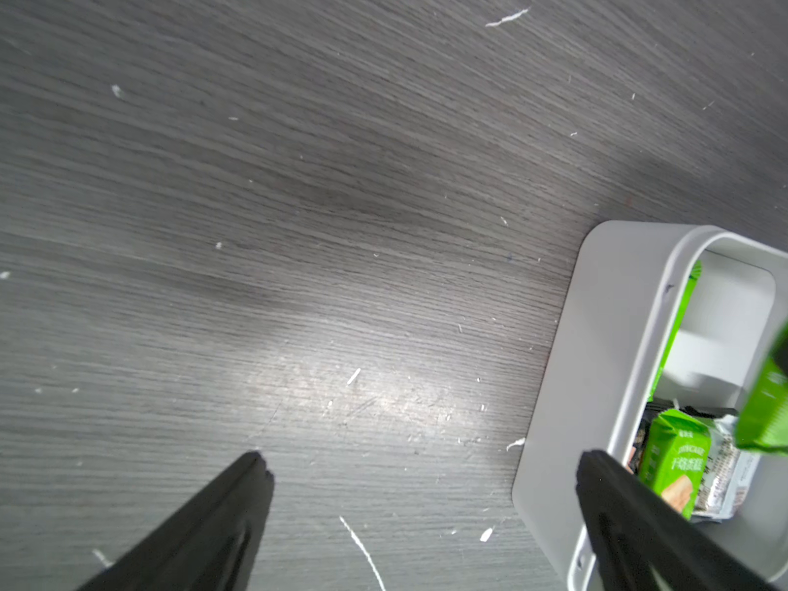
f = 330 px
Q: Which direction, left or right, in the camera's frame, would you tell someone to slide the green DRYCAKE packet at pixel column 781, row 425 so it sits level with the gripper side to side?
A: Left
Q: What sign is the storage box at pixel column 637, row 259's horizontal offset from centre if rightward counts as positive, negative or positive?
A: Positive
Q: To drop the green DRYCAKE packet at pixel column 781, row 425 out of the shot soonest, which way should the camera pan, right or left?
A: Left
